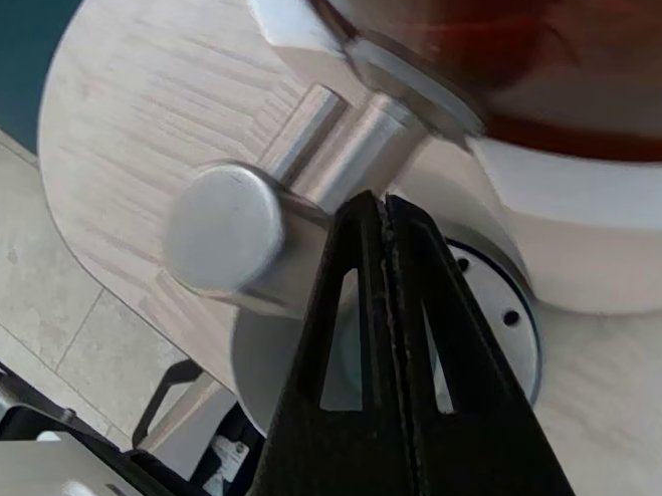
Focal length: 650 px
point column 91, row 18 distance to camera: 18.8 inches
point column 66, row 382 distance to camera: 54.4 inches
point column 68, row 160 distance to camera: 18.1 inches
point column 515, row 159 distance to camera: 5.1 inches
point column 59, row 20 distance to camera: 36.6 inches
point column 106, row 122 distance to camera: 17.8 inches
